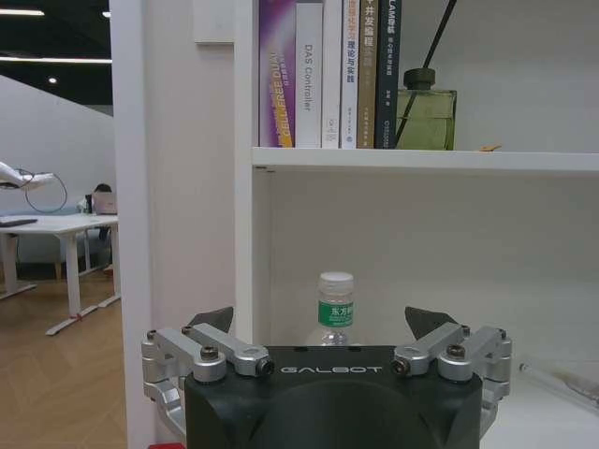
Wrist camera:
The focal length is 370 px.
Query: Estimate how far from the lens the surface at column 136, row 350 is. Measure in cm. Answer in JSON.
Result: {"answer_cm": 65.0}
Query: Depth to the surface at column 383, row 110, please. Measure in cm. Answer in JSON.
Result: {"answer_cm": 42.5}
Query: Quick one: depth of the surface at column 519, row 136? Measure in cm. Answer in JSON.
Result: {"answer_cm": 61.4}
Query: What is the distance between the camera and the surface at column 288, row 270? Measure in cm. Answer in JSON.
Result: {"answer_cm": 63.8}
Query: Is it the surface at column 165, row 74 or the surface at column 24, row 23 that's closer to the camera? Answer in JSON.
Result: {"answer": "surface at column 165, row 74"}
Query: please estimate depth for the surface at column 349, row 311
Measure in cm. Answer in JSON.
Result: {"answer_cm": 42.6}
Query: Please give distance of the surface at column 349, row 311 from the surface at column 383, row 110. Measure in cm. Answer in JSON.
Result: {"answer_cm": 23.6}
